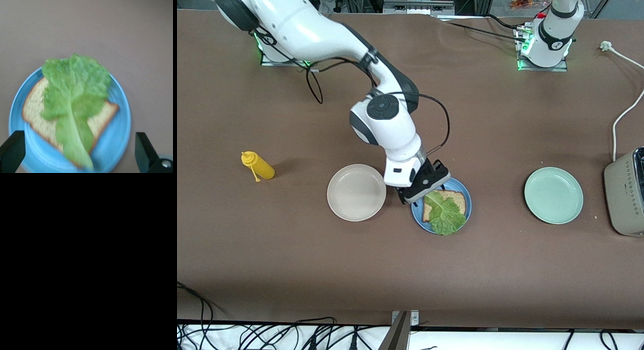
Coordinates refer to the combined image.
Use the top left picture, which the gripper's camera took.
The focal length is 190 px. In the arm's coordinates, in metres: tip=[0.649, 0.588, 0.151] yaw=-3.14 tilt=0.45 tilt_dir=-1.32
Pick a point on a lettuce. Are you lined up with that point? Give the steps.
Lettuce: pixel (75, 91)
Where the gripper would land: (96, 133)
Gap right in the picture ≈ -0.029 m
Gap up in the picture ≈ 0.061 m
Picture right, in the arm's axes = (cos(yaw), sin(yaw)) = (cos(-3.14), sin(-3.14)) = (-1.000, -0.002)
Picture up, in the arm's axes = (-sin(yaw), cos(yaw)) = (0.002, -1.000)
Move = gap right × picture right + gap up × picture up = -0.029 × (-1.000, -0.002) + 0.061 × (0.002, -1.000) = (0.029, -0.061) m
Target = tip + move = (0.649, 0.588) + (0.029, -0.061) = (0.678, 0.527) m
Distance to move = √(0.029² + (-0.061)²) = 0.068 m
Lined up (within 0.02 m)? 0.068 ≥ 0.02, so no
